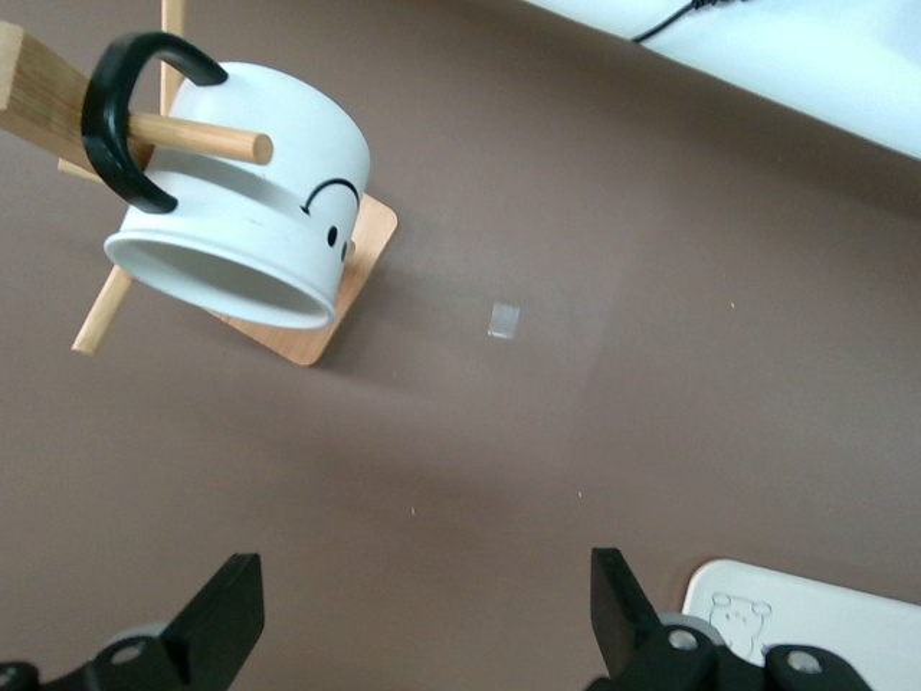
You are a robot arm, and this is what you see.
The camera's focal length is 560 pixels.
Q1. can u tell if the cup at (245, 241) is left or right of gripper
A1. Left.

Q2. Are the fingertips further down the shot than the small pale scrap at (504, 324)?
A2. Yes.

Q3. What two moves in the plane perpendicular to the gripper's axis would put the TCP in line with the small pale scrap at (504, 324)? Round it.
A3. Right: 5 centimetres, up: 6 centimetres.

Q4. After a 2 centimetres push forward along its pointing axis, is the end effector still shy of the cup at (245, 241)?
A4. Yes.

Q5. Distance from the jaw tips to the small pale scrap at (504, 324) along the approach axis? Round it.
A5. About 35 centimetres.

